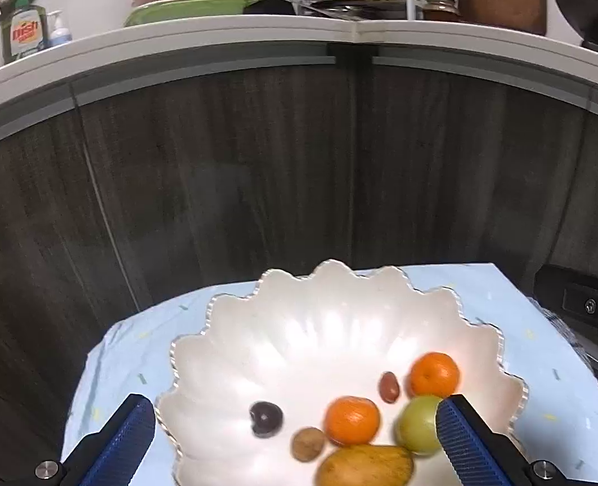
> At what distance from the camera does the point at (x=59, y=425) appear?
[A] 15.4 inches
[B] 25.7 inches
A
> How much distance separates the camera from the green apple near (x=414, y=423)?
[A] 8.5 inches
[B] 13.5 inches
A
> Which sits in front relative to the camera, the yellow mango near (x=364, y=475) or the red date near (x=389, y=387)?
[A] the red date
[B] the yellow mango
B
> If I'm looking through this camera, how far away is the dark plum near (x=266, y=419)?
[A] 5.6 inches
[B] 9.7 inches
[C] 3.2 inches
B
> Is the white counter near (x=243, y=38) at less than 6.1 inches from the camera?
[A] Yes
[B] No
B
> Could you work out the distance between the yellow mango near (x=364, y=475) and the red date near (x=389, y=387)?
[A] 4.1 inches
[B] 16.4 inches
[C] 8.2 inches
[D] 2.0 inches
A
> Estimate the distance from the camera to the small brown fruit near (x=308, y=444).
[A] 17.6 inches
[B] 35.4 inches
[C] 8.8 inches
C
> What depth would a depth sensor at the camera report for the white scalloped bowl near (x=300, y=321)?
[A] 23.4 inches
[B] 7.6 inches
[C] 13.3 inches
C
